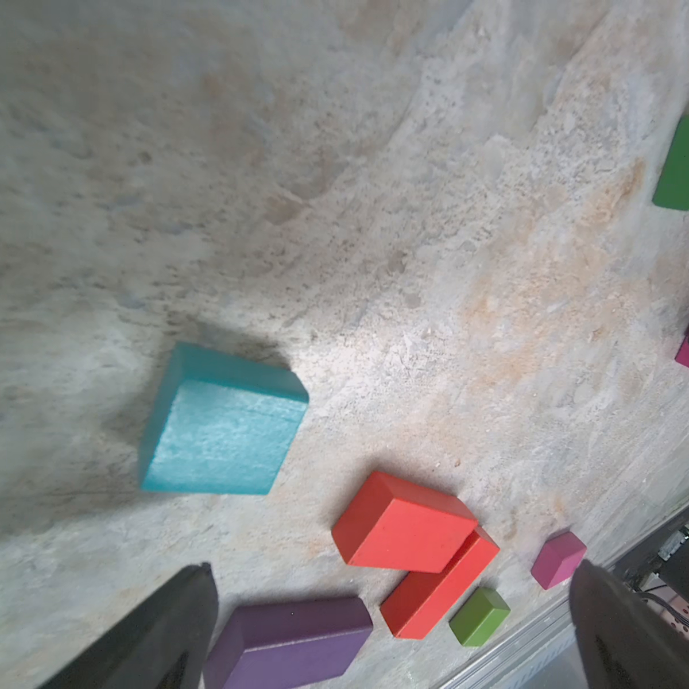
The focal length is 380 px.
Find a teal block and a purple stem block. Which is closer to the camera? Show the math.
Teal block: at (228, 412), depth: about 8.5 cm
Purple stem block: at (285, 644), depth: about 13.6 cm
Depths: 8.5 < 13.6
Closer to the camera: teal block
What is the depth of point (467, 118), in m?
0.100
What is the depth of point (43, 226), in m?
0.068
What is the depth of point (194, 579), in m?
0.086
